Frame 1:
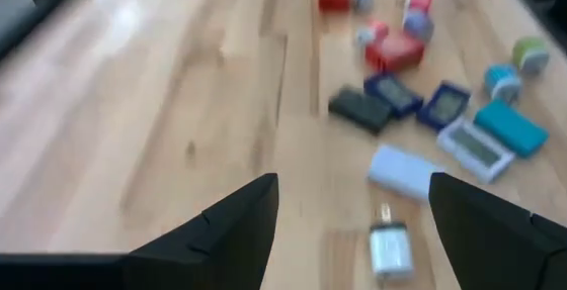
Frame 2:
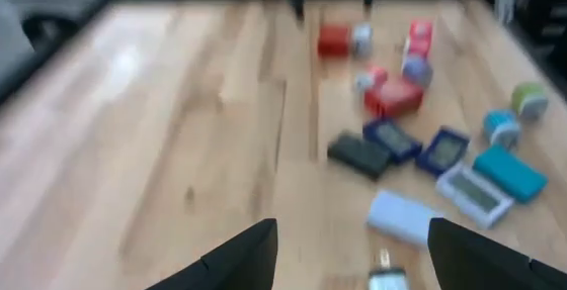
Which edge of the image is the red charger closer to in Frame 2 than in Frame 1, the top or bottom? bottom
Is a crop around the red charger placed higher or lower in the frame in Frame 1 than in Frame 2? higher
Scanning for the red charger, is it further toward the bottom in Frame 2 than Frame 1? yes
